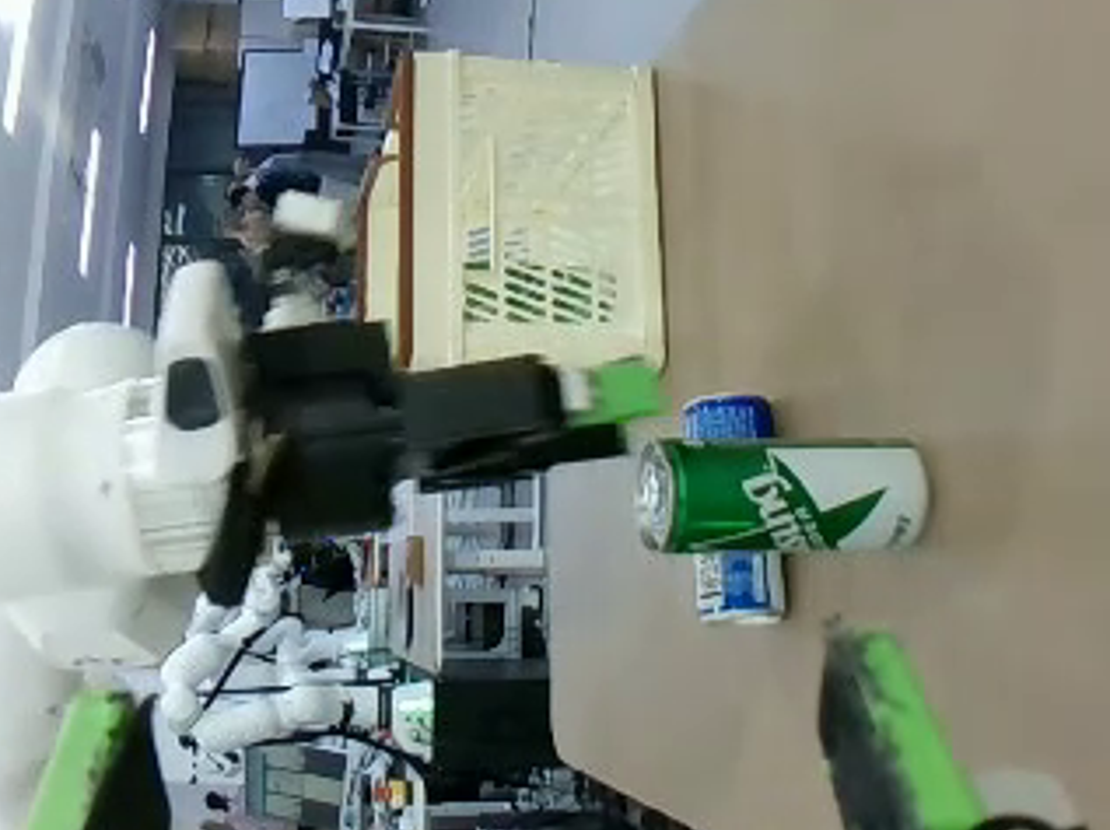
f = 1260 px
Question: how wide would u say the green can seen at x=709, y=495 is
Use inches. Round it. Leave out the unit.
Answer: 2

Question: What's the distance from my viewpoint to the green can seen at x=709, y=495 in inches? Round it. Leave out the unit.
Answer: 22

